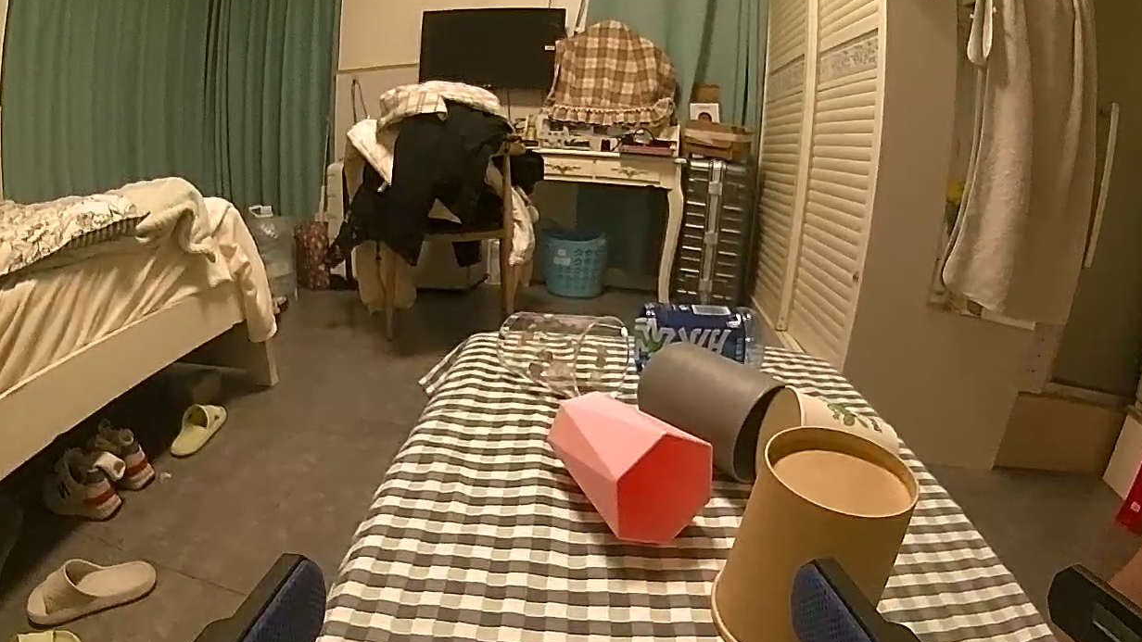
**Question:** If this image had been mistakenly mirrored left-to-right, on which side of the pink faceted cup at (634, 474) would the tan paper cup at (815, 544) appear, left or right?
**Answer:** Left

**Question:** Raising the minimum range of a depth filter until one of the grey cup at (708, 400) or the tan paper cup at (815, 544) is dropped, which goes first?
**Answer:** The tan paper cup

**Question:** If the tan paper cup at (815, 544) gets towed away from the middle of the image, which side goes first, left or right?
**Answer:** Right

